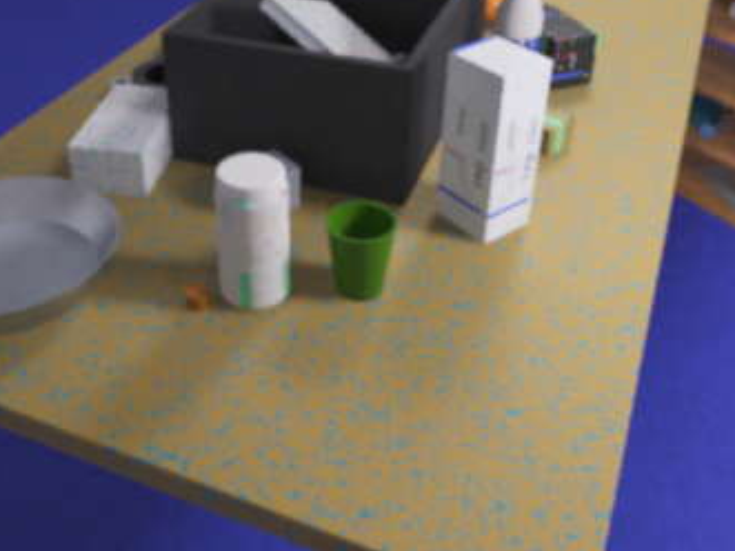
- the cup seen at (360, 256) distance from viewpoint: 34 inches.
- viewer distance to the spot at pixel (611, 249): 39 inches.
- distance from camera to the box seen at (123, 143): 40 inches.
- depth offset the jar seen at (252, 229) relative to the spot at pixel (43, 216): -6 inches.
